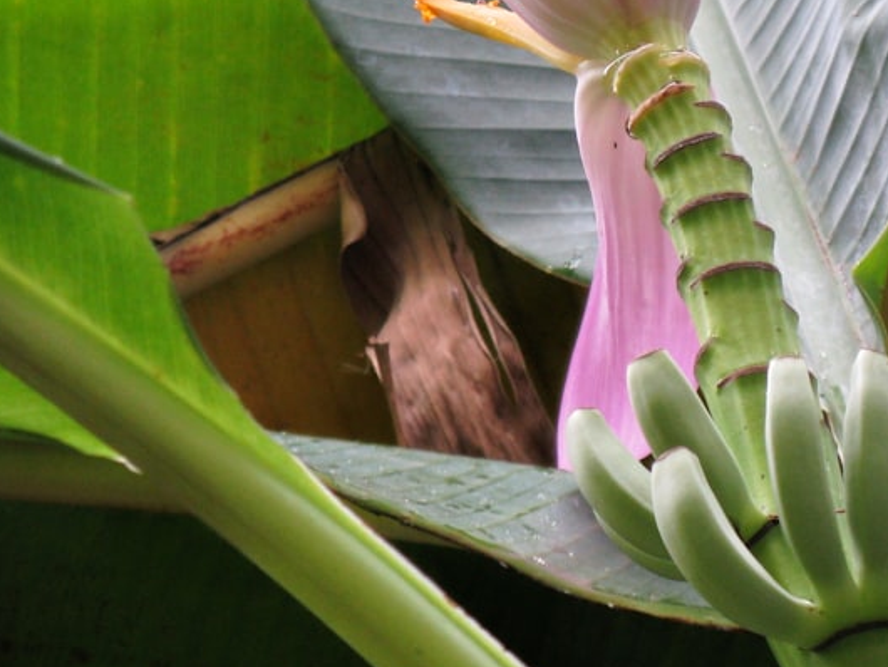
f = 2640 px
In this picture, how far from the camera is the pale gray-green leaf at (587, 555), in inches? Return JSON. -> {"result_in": 26.8}
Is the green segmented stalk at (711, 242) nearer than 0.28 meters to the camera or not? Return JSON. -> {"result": false}
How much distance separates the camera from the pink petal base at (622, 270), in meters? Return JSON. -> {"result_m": 0.643}
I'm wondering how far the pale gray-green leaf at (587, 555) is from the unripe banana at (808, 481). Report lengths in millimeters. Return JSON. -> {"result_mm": 144}
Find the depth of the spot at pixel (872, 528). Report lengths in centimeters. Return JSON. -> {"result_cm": 55.3}
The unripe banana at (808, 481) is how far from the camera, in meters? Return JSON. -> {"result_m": 0.550}
